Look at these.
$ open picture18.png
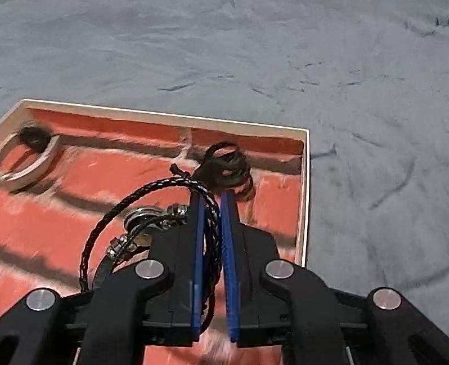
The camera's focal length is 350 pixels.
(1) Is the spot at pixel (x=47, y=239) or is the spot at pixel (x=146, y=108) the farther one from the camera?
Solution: spot at pixel (x=146, y=108)
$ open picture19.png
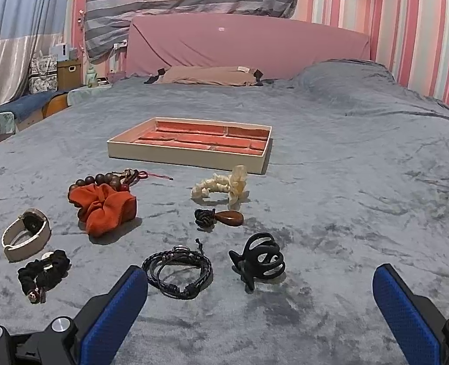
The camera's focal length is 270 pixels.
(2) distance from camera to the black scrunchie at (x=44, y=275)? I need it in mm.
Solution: 229
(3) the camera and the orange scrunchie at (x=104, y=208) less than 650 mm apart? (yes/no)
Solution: yes
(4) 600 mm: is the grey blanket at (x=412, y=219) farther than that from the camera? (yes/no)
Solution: no
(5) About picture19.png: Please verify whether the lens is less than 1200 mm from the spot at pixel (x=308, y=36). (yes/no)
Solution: no
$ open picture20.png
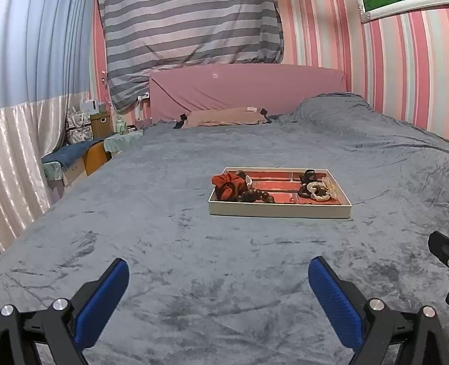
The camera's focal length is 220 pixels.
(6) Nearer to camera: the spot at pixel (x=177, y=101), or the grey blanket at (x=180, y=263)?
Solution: grey blanket at (x=180, y=263)
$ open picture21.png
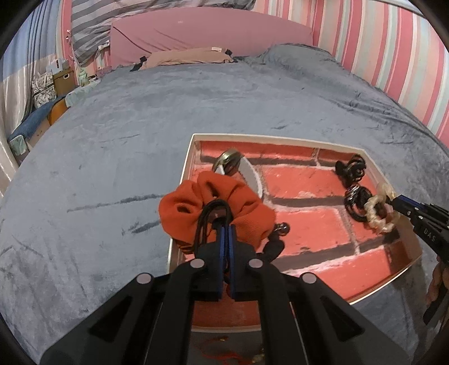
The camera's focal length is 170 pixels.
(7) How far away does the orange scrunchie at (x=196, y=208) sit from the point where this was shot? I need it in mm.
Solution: 136
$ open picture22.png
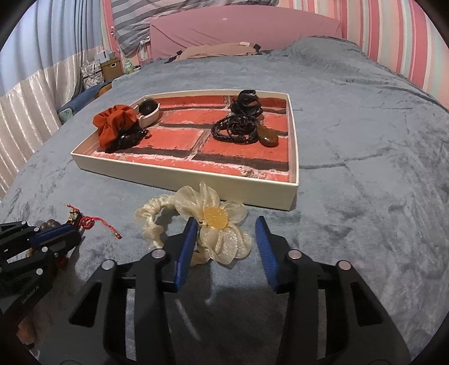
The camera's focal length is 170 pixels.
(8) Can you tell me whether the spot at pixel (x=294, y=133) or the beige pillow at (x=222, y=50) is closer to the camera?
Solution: spot at pixel (x=294, y=133)
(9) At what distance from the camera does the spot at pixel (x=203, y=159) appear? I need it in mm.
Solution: 209
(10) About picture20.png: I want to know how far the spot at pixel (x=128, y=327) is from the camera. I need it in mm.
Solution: 229
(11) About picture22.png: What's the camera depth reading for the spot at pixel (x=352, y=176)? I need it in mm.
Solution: 172
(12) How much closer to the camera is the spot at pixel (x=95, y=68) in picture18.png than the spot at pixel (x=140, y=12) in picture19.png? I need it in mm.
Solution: 1428
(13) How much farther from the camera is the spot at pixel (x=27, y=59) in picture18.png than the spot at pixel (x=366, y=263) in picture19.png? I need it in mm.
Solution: 213
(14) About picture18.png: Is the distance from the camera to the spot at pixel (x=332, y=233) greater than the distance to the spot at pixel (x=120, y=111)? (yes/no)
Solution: no
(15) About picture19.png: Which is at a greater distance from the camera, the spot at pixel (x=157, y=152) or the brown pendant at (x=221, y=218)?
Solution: spot at pixel (x=157, y=152)
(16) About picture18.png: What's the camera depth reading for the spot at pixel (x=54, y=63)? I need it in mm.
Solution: 484
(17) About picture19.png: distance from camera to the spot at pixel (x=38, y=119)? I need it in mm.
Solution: 1753
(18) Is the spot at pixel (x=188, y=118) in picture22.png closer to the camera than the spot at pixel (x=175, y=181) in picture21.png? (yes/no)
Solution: no
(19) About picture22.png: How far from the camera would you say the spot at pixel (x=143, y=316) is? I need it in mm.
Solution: 40
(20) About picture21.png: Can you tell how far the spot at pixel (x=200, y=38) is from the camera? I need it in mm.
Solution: 1095
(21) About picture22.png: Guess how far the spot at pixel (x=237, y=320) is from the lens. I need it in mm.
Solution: 88
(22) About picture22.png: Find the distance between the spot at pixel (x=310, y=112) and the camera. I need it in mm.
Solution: 300
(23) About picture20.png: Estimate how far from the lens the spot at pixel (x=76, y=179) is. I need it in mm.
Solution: 1635
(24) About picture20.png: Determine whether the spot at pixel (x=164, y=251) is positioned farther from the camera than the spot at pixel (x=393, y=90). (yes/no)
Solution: no
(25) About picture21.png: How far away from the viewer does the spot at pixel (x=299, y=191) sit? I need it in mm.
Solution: 222
